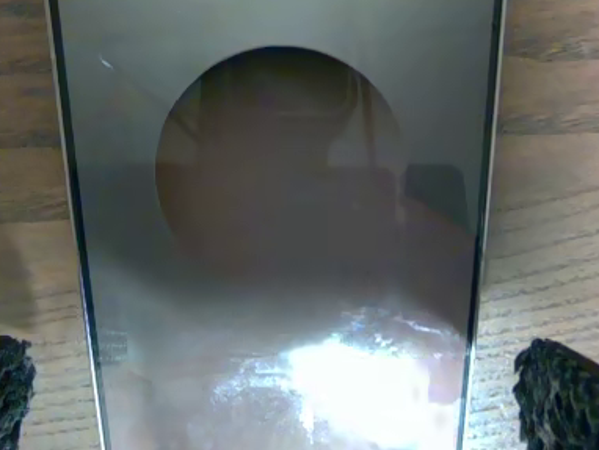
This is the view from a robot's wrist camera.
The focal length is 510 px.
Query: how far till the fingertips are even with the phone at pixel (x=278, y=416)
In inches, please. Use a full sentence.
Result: In the pointing direction, the distance still to close between the jaws and the phone at pixel (x=278, y=416) is 0.3 inches.
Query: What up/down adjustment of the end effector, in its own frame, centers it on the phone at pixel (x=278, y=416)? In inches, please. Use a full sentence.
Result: For the arm to point straight at the phone at pixel (x=278, y=416), its up/down shift in gripper coordinates is 0.8 inches down.
